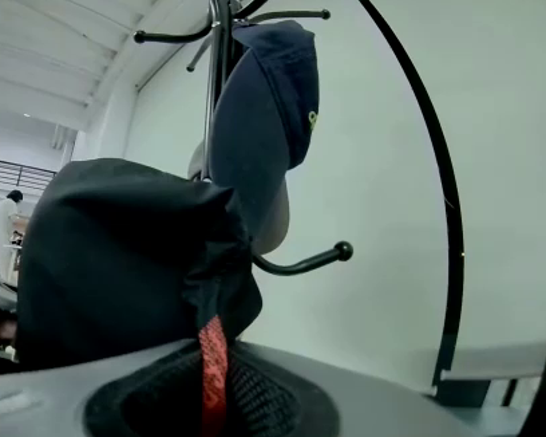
Say the depth of the garment at <127, 259>. Measure in inches.
Roughly 4 inches
Please report the distance between the lens and the red strip at <213, 367>. Measure in inches.
Roughly 3 inches
Estimate depth: the navy cap at <269, 101>. Measure in inches.
Roughly 5 inches
Which of these is closer to the viewer: the surface at <345, 298> or the surface at <127, 299>?
The surface at <127, 299>
Please verify whether the lens is less than 2.8 inches from the surface at <285, 128>.
No
